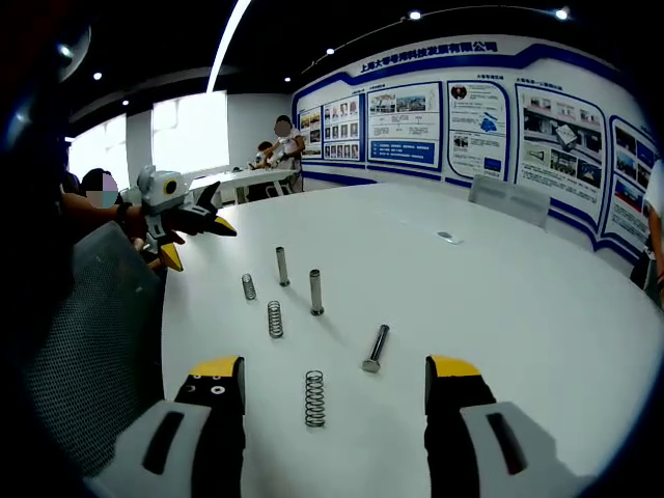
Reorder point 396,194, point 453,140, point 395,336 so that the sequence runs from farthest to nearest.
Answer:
point 453,140, point 396,194, point 395,336

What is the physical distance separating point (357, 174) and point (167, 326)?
3224 millimetres

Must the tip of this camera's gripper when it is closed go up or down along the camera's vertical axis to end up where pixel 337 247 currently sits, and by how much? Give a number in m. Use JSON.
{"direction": "up", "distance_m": 0.081}

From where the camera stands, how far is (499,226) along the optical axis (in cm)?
58.5

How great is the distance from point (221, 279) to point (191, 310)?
8.4cm

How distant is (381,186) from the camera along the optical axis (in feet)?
3.657

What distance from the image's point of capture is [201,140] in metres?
3.214

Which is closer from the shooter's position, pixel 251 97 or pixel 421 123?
pixel 421 123

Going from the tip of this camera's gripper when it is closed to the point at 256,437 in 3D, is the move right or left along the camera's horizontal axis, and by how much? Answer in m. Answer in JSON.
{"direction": "left", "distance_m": 0.067}

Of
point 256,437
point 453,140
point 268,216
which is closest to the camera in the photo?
point 256,437

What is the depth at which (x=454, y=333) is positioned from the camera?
0.722 ft

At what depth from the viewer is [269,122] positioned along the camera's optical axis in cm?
387.0

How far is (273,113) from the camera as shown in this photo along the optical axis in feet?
12.584

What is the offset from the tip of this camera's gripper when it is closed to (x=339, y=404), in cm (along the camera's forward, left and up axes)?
(3.1, 0.1, -6.3)

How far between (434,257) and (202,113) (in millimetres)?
4690

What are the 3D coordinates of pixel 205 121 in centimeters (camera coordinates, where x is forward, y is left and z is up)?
(309.9, 251.2, 261.5)

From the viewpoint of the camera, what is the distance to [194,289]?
0.299 meters

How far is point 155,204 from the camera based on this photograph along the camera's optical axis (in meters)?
0.242

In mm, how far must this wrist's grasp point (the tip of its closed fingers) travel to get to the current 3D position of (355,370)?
79

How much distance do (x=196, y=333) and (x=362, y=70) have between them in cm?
343.0

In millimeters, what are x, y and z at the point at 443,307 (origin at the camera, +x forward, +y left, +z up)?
(264, -144, -68)

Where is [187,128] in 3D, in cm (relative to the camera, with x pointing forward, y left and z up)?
(291.9, 282.3, 245.1)

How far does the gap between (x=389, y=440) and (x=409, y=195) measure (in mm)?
949

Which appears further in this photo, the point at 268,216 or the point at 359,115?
the point at 359,115

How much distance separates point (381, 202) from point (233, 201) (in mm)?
4099

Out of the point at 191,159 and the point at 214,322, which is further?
the point at 191,159

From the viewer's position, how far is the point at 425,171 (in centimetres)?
218.5
